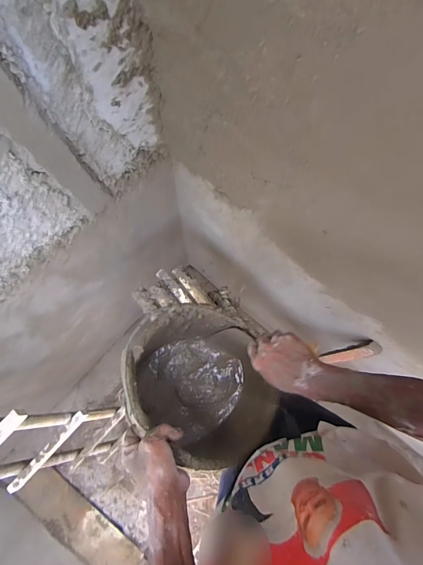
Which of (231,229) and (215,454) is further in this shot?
(231,229)

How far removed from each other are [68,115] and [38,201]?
25.0 centimetres

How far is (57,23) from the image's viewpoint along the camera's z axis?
0.57 metres

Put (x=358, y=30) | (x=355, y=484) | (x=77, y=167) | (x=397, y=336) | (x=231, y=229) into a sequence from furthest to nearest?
1. (x=231, y=229)
2. (x=397, y=336)
3. (x=77, y=167)
4. (x=358, y=30)
5. (x=355, y=484)

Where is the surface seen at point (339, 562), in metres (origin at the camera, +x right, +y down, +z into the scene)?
(0.092, 0.200, 0.237)

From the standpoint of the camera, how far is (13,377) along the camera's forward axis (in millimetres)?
1637

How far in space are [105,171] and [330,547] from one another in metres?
1.03

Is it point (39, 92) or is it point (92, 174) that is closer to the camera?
point (39, 92)

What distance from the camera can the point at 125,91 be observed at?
0.82 m

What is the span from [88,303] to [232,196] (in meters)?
1.04

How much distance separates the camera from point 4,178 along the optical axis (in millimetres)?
735

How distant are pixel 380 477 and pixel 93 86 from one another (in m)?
0.86

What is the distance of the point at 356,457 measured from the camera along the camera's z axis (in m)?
0.44

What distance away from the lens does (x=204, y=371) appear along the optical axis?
0.75 m

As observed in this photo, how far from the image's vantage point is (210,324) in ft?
2.32

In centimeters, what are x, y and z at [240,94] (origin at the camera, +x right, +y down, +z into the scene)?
(5.8, -37.5, 66.2)

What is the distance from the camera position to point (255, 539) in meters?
0.32

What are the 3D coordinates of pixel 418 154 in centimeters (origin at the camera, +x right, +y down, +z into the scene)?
(31.7, -19.5, 50.7)

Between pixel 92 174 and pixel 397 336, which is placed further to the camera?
pixel 397 336

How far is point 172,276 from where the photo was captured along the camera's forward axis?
1.54 meters

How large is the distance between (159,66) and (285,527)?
921 mm

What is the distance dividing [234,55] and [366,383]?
582 millimetres

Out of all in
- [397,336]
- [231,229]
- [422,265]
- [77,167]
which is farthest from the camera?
[231,229]
